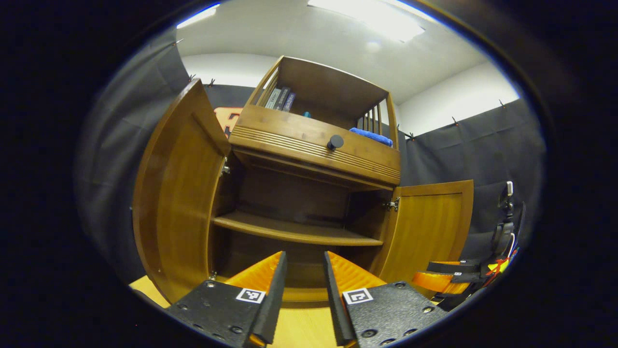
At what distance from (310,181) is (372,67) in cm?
154.4

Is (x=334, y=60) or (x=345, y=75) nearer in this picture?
(x=345, y=75)

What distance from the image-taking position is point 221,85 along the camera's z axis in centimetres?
84.7

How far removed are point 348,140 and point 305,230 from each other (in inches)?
14.74

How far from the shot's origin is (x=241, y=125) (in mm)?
370

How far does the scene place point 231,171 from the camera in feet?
1.431

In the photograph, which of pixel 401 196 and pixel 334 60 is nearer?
pixel 401 196

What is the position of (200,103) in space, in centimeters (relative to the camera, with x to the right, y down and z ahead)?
(-13.6, -10.5, 14.1)

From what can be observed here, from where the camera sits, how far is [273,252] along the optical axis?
0.665 metres

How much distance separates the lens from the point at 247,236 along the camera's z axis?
0.632 metres

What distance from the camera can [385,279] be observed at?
339mm

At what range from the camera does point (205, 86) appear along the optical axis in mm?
808

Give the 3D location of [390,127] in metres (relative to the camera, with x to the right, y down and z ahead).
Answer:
(0.349, -0.232, 0.550)

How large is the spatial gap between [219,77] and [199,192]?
131.0cm

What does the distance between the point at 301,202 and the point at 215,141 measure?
549 mm

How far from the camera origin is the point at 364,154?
445 millimetres

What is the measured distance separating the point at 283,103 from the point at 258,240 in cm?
71.8

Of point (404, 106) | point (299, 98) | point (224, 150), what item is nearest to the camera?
point (224, 150)

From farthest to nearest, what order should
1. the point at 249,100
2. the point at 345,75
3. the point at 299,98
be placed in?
the point at 299,98
the point at 345,75
the point at 249,100

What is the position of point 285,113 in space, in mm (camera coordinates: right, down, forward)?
(-63, -204, 411)

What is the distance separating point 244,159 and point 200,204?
0.812 feet

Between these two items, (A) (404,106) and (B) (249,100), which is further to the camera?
(A) (404,106)

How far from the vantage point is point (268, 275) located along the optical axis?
0.091m
